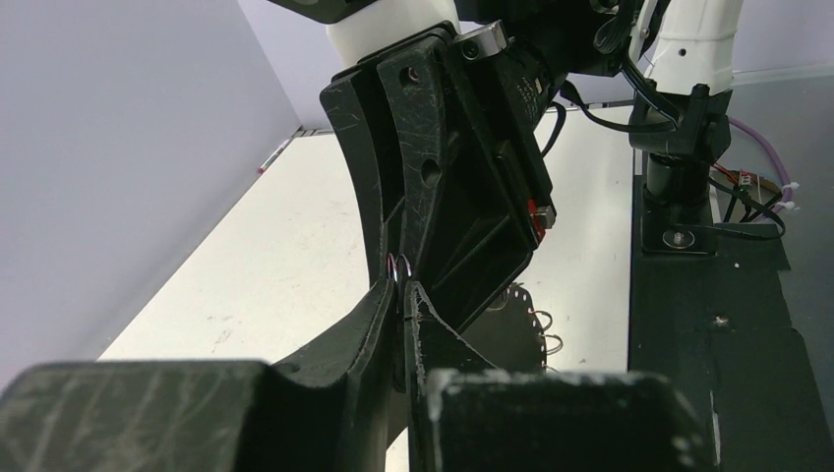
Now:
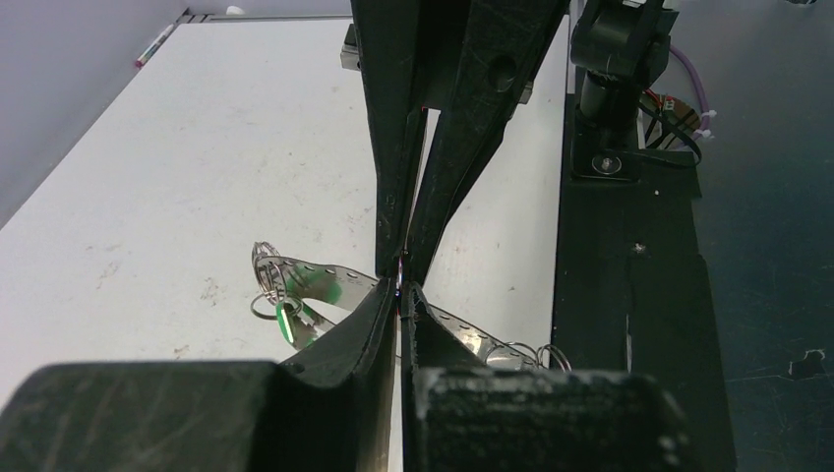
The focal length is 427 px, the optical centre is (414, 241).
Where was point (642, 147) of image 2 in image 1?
[718, 221]
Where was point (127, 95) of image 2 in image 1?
[250, 195]
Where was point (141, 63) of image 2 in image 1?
[262, 170]
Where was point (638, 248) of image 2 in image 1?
[719, 321]
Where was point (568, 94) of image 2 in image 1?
[636, 176]
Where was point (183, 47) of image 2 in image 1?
[294, 155]
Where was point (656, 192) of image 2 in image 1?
[736, 264]
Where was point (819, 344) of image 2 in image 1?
out of view
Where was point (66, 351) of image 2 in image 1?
hidden
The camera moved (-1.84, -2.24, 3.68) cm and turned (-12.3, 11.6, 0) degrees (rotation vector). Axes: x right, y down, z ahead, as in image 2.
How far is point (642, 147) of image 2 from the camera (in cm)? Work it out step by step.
Same point in image 1: (718, 221)
Lens distortion: small
Corrected for the turn = (718, 221) rotated by (12.3, -11.6, 0) degrees = (610, 134)
Shift in x = 610 − 642 = -32 px
Pixels from centre = 610 − 414 = 196 px
Depth = (focal length × move right − pixels from centre × move ahead) / shift = (427 × (-1.84) − 196 × 3.68) / (-32) = (-785.68 − 721.28) / (-32) = -1506.96 / (-32) = 47.1 cm
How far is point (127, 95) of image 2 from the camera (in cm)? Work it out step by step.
Same point in image 1: (250, 195)
Lens distortion: small
Corrected for the turn = (250, 195) rotated by (12.3, -11.6, 0) degrees = (128, 87)
Shift in y = 87 − 95 = -8 px, too small to triangulate
Depth by eye ≈ 68.8 cm
